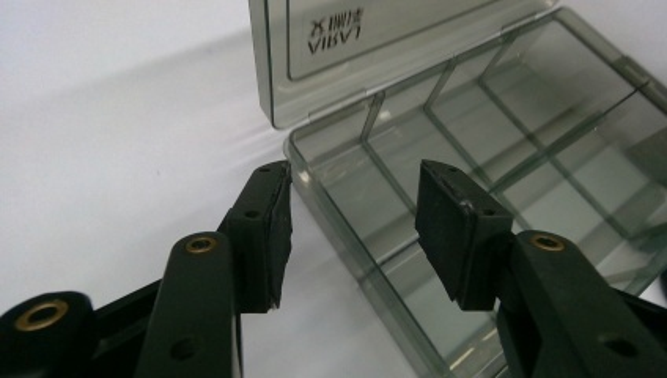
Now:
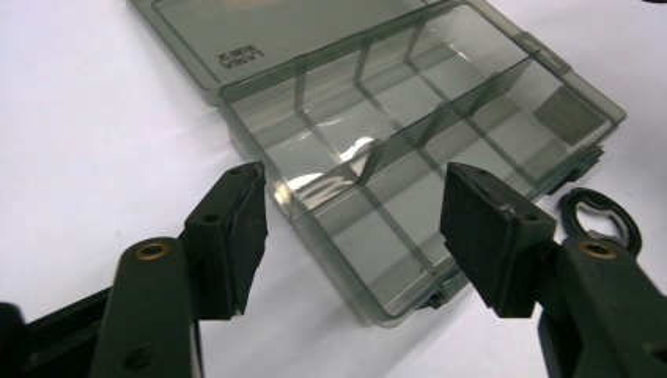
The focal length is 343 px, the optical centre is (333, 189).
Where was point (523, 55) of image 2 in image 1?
[626, 89]
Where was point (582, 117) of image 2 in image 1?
out of view
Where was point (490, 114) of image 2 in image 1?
[575, 150]
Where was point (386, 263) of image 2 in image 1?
[462, 332]
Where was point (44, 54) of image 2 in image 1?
[91, 71]
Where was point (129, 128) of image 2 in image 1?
[181, 160]
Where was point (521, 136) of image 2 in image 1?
[611, 177]
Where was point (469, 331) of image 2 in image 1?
out of view
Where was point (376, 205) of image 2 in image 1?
hidden
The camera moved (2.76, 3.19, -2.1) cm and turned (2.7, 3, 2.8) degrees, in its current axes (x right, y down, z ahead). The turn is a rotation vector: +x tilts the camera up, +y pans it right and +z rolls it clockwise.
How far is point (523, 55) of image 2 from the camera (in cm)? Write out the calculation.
In image 1: (626, 89)
Lens distortion: small
With the camera's turn undone = (626, 89) rotated by (-2.7, -3, -2.8) degrees = (588, 97)
Disparity in x = 588 − 523 = 65 px
Pixels from centre = 588 − 333 = 255 px
Depth = (focal length × move right − pixels from centre × move ahead) ÷ disparity = (343 × 2.76 − 255 × (-2.1)) ÷ 65 = (946.68 − (-535.5)) ÷ 65 = 1482.18 ÷ 65 = 22.8 cm
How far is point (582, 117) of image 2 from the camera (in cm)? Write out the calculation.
In image 1: out of view, so can't triangulate
Estimated depth ≈ 21.9 cm
